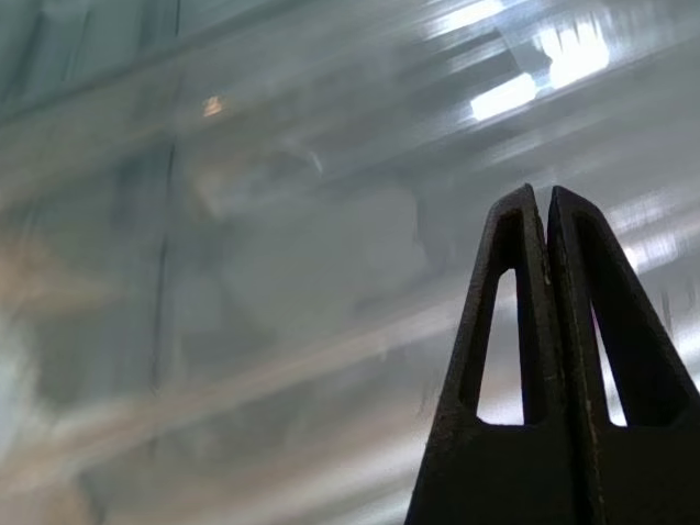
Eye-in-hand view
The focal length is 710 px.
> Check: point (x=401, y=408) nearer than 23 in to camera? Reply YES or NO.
YES
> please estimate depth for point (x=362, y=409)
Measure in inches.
9.5 in
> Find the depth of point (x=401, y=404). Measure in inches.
9.4 in
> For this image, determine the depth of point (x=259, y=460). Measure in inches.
9.8 in
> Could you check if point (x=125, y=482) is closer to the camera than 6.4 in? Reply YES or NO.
NO
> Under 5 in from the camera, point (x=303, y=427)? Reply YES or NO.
NO
